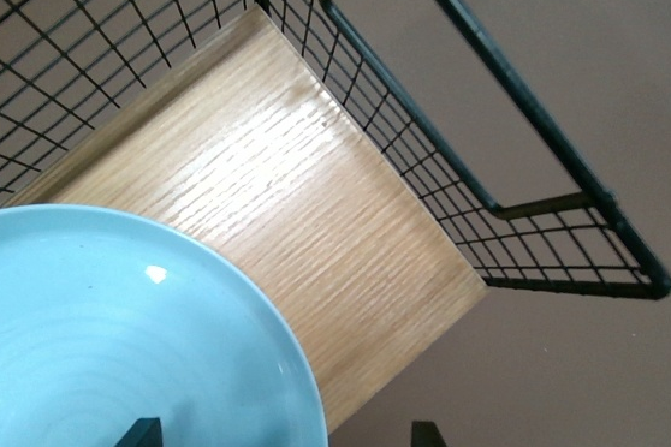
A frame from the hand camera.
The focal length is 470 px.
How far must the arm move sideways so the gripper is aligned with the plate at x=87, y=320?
Left 3.0in.

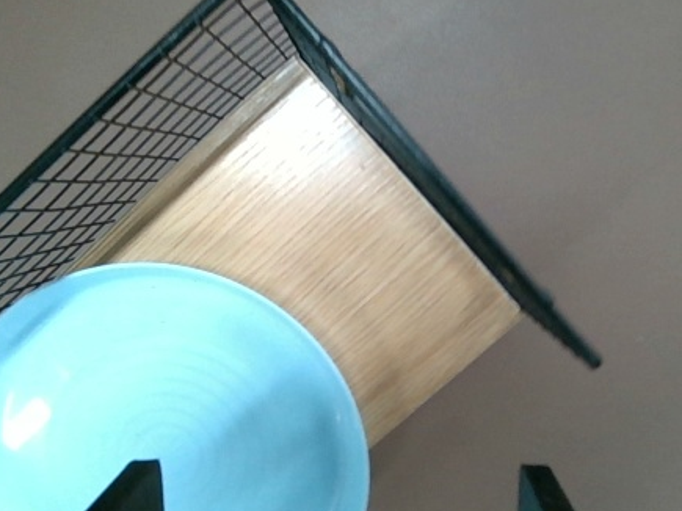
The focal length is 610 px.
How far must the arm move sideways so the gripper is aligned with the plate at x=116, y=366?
Left 4.2in.

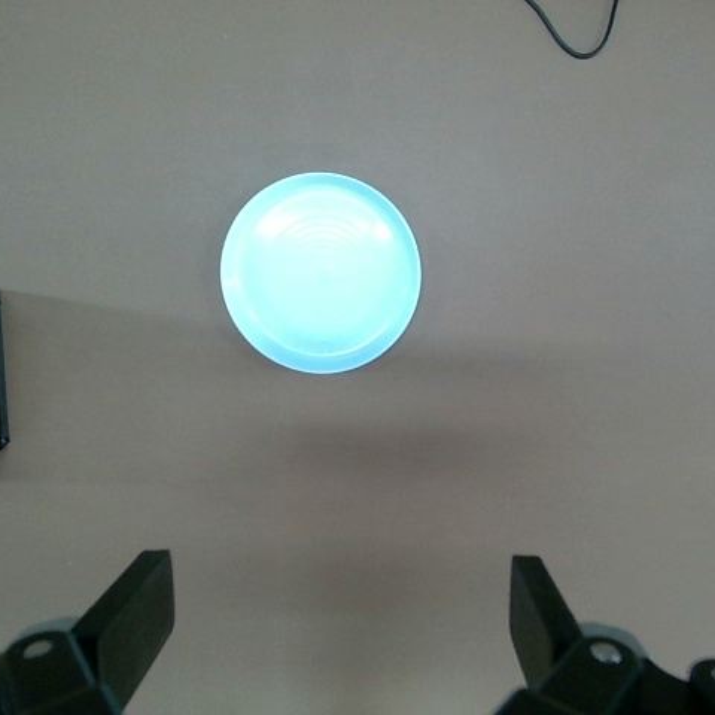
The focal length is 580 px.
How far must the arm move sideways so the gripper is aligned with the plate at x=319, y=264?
Left 1.9in.

